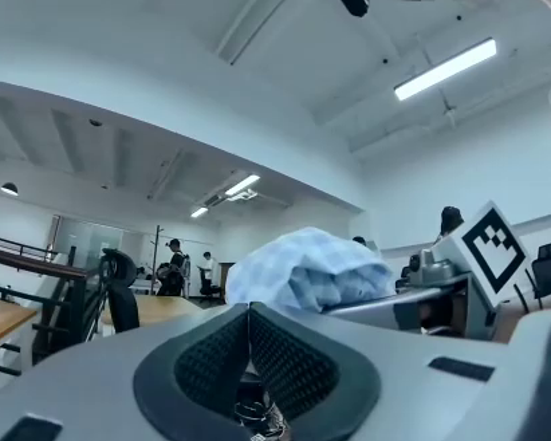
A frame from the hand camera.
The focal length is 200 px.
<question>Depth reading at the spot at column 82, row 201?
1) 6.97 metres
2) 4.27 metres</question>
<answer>2) 4.27 metres</answer>
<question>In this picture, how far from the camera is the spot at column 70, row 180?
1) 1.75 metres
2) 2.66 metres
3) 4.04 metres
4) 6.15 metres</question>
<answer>3) 4.04 metres</answer>
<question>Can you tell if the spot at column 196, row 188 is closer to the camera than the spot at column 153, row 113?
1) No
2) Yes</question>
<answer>1) No</answer>
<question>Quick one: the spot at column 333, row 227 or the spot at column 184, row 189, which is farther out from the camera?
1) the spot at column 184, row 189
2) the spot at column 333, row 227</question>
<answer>1) the spot at column 184, row 189</answer>
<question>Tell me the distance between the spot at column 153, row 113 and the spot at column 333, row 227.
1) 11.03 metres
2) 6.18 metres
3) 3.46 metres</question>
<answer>3) 3.46 metres</answer>
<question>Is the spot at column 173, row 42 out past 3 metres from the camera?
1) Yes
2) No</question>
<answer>2) No</answer>
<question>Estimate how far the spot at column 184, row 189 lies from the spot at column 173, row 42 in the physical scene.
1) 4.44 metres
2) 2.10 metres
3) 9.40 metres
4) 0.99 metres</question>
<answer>1) 4.44 metres</answer>
